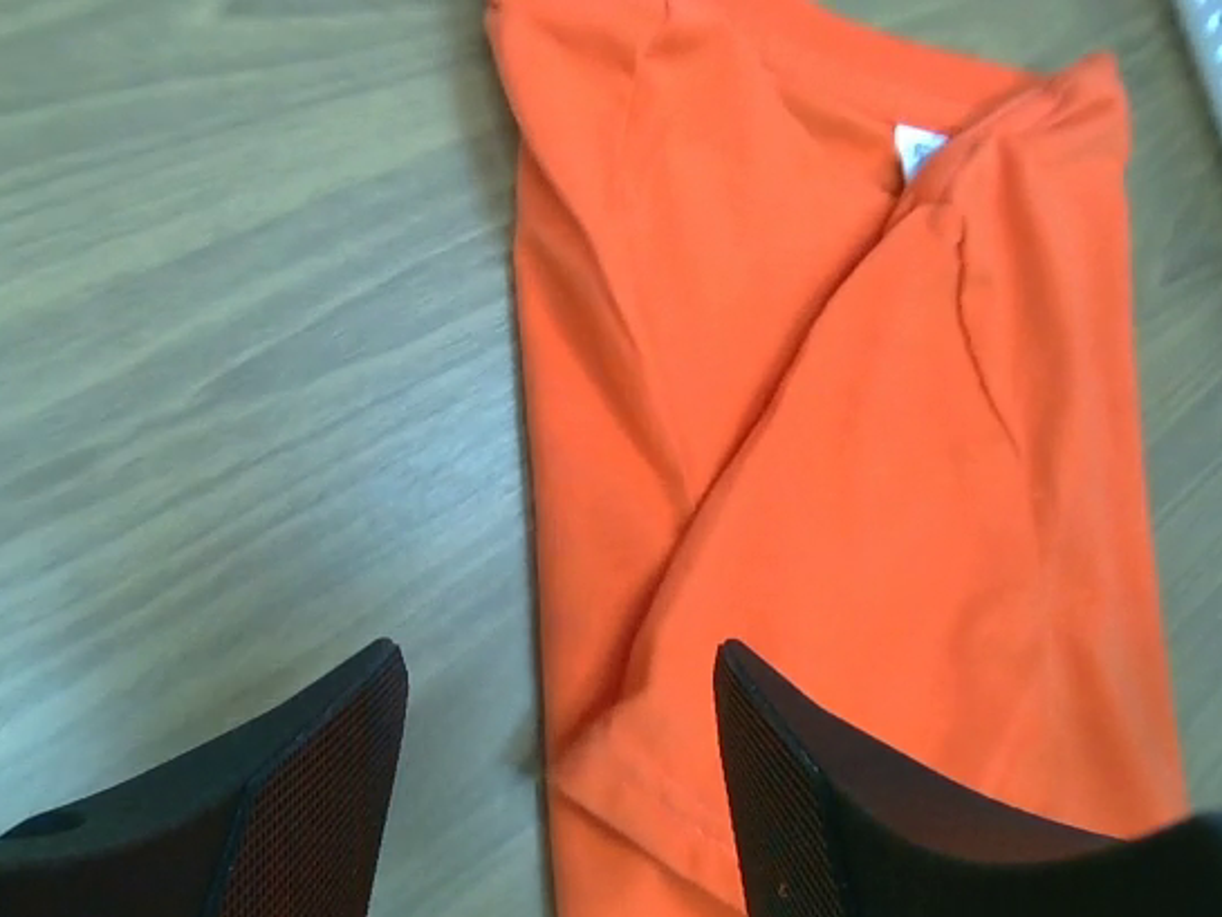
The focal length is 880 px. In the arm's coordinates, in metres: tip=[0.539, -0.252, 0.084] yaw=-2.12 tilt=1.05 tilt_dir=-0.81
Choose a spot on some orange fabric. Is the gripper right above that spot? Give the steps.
Orange fabric: at (832, 397)
Where the gripper would land: (454, 645)
Gap right in the picture ≈ 0.103 m
Gap up in the picture ≈ 0.068 m
Picture right, in the arm's axes = (cos(yaw), sin(yaw)) = (cos(-2.12), sin(-2.12)) = (-0.522, -0.853)
Picture up, in the arm's axes = (-sin(yaw), cos(yaw)) = (0.853, -0.522)
Move = gap right × picture right + gap up × picture up = 0.103 × (-0.522, -0.853) + 0.068 × (0.853, -0.522) = (0.004, -0.123) m
New position = tip + move = (0.539, -0.252) + (0.004, -0.123) = (0.543, -0.375) m
Length of the move = √(0.004² + (-0.123)²) = 0.123 m
Lined up (within 0.02 m)? 0.123 ≥ 0.02, so no
